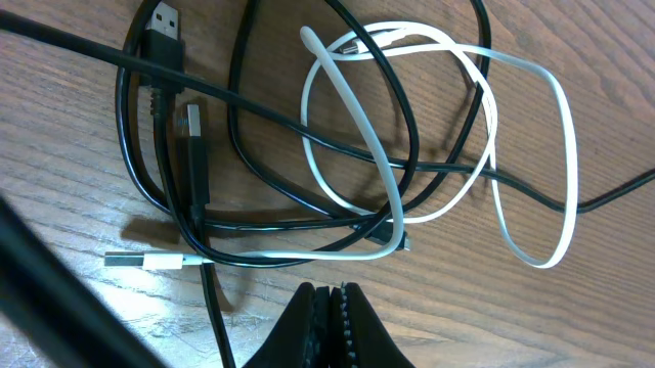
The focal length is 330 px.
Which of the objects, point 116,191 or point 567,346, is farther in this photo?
point 567,346

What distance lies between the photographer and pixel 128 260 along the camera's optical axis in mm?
132

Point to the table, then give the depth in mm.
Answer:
[61, 153], 124 mm

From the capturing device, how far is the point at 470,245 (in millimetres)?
195

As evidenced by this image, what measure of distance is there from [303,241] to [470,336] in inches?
4.95

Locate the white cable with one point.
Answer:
(570, 154)

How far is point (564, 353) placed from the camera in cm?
23.3

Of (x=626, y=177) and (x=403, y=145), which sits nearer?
(x=403, y=145)

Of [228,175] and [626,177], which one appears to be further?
[626,177]

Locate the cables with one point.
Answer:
[395,208]

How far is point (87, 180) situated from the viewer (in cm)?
12.8

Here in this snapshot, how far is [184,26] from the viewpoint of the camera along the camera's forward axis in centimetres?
13.4

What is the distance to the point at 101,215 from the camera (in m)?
0.13

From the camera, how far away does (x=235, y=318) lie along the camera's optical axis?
0.15 m

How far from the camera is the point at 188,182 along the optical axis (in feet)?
0.45

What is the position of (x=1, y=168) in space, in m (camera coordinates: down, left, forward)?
(-0.006, 0.118, 0.118)

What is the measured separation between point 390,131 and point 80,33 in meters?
0.14

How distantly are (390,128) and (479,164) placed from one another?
53mm

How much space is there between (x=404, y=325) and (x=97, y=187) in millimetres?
163

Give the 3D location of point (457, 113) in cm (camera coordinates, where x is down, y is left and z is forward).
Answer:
(-3.9, -7.1, 18.3)
